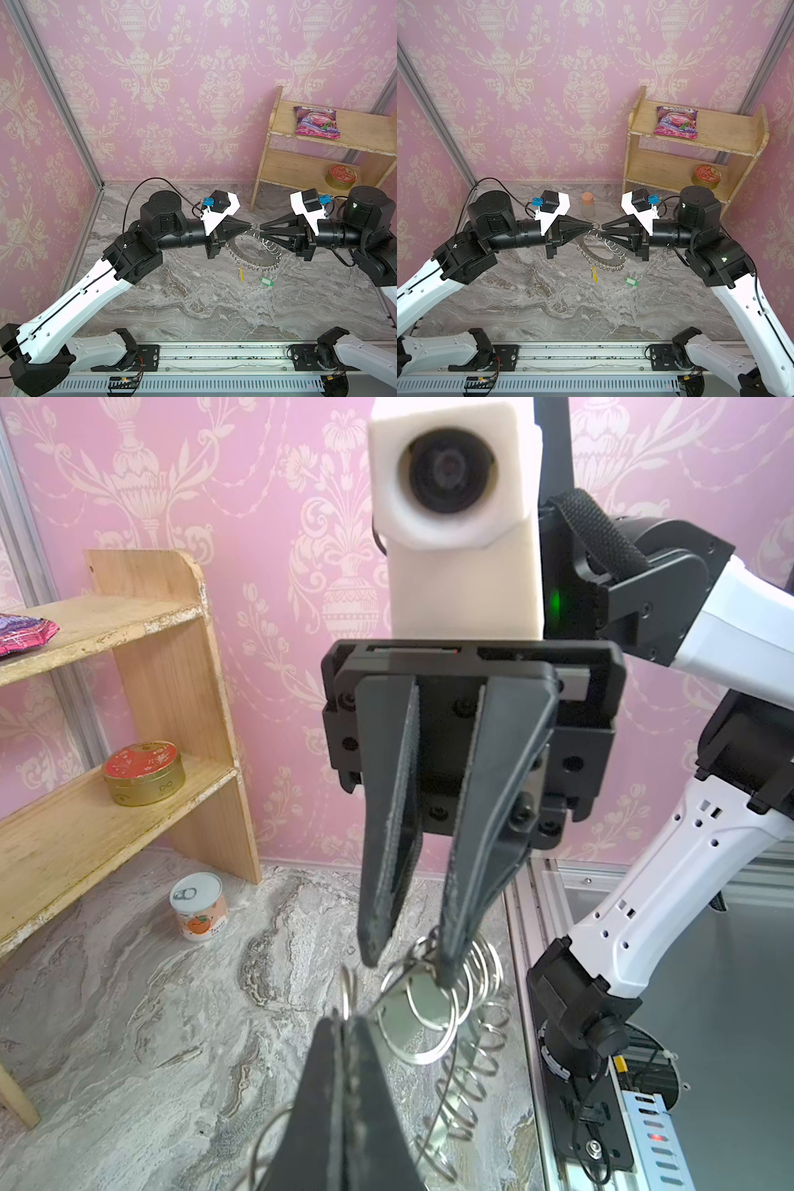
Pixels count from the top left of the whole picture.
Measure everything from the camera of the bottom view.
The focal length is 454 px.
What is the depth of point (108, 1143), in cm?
47.2
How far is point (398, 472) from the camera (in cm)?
9.9
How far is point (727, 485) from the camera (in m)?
0.491
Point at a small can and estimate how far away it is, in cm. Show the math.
Pixel: (198, 905)
Endpoints: (189, 875), (211, 933)
Size in the image = √((211 − 189)² + (933 − 875)²) = 62 px
True size ≈ 8.8 cm
Distance from the camera = focal length × true size ÷ size in the image = 454 × 8.8 ÷ 62 = 64.4 cm
